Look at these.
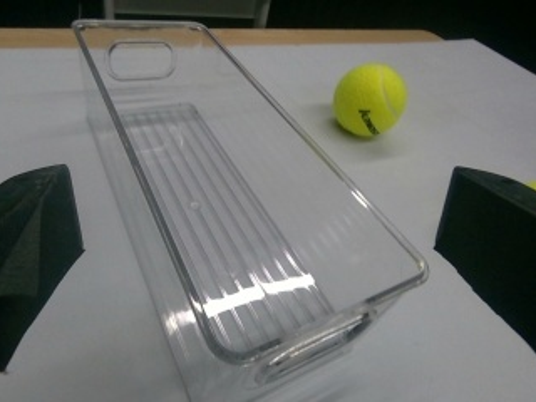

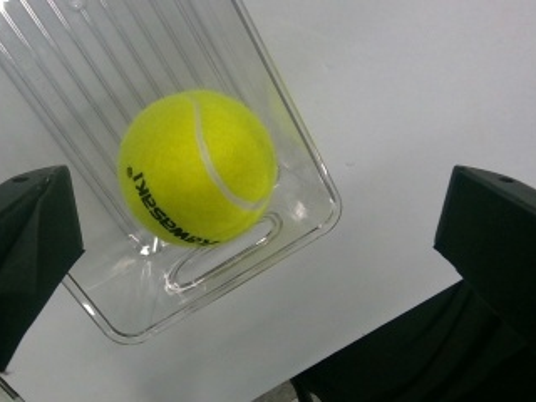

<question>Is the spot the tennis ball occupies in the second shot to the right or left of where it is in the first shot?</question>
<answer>left</answer>
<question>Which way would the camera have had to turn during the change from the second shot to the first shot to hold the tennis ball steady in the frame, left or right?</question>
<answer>right</answer>
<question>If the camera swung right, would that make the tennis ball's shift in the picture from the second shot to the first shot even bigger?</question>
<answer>no</answer>
